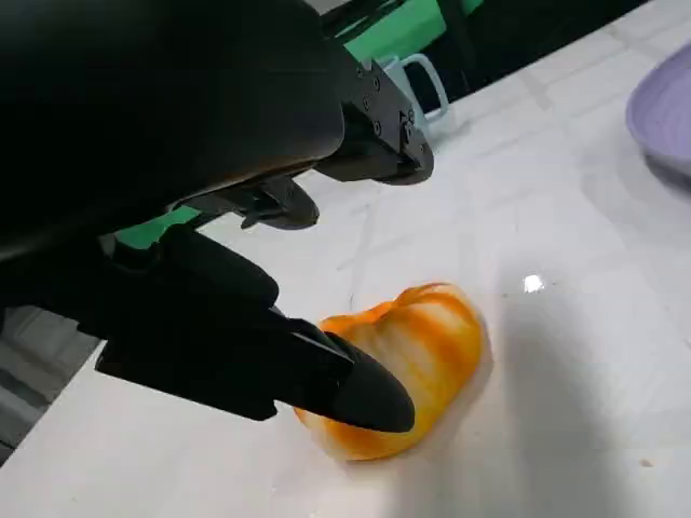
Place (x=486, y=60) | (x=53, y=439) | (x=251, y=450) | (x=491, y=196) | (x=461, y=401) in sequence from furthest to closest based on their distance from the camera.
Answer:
(x=486, y=60) → (x=53, y=439) → (x=491, y=196) → (x=251, y=450) → (x=461, y=401)

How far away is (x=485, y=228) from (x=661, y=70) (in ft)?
0.470

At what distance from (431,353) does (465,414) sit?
0.036 m

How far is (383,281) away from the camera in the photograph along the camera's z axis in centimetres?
31.4

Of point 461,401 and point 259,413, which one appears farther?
point 461,401

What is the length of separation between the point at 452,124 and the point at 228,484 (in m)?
0.406

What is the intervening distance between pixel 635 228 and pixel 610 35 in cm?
31.3

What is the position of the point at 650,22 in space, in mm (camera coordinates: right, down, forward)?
(282, -226, 396)

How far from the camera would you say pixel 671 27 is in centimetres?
36.4

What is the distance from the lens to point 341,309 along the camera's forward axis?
1.037 feet

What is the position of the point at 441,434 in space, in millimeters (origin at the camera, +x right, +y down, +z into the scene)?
(41, 80, 194)

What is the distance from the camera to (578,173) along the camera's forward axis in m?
0.283

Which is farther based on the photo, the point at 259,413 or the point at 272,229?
the point at 272,229

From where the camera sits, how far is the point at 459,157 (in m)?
0.403

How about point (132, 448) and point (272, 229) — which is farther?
point (272, 229)

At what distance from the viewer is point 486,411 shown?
19.0 centimetres

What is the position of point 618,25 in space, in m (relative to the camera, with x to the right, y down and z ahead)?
(0.273, -0.242, 0.430)

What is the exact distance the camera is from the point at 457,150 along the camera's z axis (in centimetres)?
41.7

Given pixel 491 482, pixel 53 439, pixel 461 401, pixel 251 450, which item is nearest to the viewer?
pixel 491 482

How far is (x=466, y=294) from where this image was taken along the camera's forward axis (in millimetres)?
255

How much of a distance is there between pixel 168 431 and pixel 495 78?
0.551 metres

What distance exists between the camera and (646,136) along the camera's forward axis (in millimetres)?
230

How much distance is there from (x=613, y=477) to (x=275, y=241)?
1.346 ft
